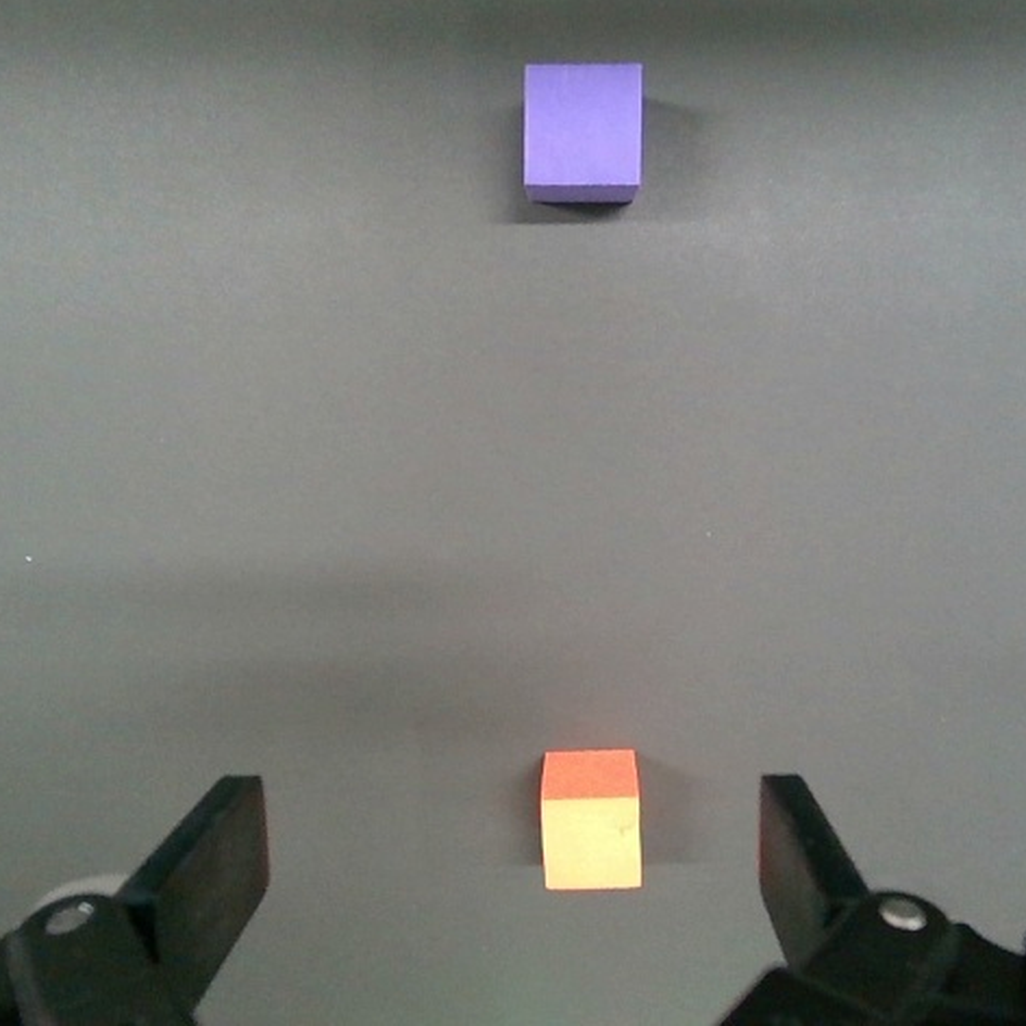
Input: Using top-left origin pixel coordinates, which of the orange block at (590, 818) or the purple block at (583, 131) has the maximum vertical coordinate?
Output: the orange block
Input: If someone viewed this photo upside down, would the orange block at (590, 818) look lower than the purple block at (583, 131) to them?
Output: no
